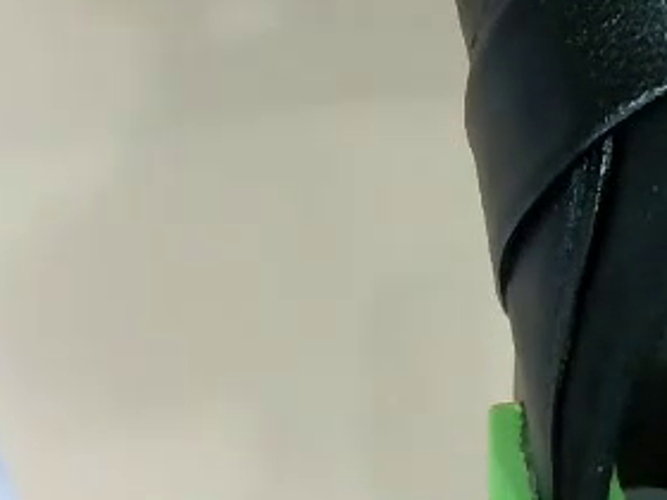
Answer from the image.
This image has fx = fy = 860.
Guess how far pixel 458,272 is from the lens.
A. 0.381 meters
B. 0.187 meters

A

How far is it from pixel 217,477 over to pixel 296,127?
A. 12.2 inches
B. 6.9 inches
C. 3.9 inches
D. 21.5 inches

B

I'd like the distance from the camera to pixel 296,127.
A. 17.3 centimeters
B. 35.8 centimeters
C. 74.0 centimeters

B

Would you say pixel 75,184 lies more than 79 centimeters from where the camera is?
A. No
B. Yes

A

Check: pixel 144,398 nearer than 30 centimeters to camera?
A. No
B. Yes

A

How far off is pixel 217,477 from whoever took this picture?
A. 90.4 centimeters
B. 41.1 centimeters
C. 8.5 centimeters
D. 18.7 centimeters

B

